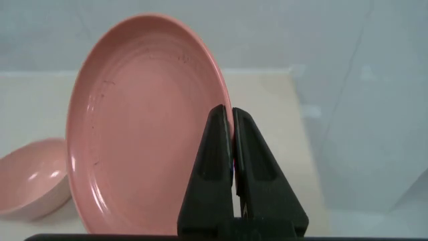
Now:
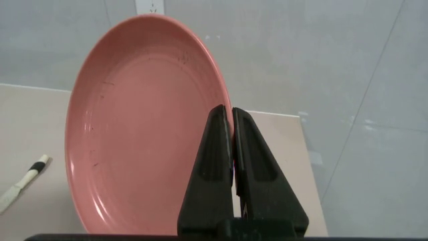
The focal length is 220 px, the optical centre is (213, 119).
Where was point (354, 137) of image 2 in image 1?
[346, 87]
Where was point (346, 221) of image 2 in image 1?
[341, 170]
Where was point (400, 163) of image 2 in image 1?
[394, 108]
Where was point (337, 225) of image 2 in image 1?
[332, 174]
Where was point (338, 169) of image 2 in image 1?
[331, 121]
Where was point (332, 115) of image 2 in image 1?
[323, 66]
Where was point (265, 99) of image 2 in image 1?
[251, 56]
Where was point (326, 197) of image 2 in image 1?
[320, 150]
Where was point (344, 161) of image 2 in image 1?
[337, 113]
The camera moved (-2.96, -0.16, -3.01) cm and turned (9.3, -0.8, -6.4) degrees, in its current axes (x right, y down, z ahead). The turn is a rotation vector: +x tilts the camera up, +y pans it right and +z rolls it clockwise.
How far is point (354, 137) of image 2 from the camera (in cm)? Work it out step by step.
In image 1: (346, 87)
Lens distortion: small
Without the rotation = (346, 87) rotated by (-9.3, 0.8, 6.4) degrees = (350, 138)
Shift in x = 350 − 354 = -4 px, too small to triangulate
Depth ≈ 68.3 cm
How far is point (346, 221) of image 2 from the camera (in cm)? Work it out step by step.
In image 1: (341, 170)
Lens distortion: small
Without the rotation = (341, 170) rotated by (-9.3, 0.8, 6.4) degrees = (344, 226)
Shift in y = 226 − 221 = 5 px, too small to triangulate
Depth ≈ 87.4 cm
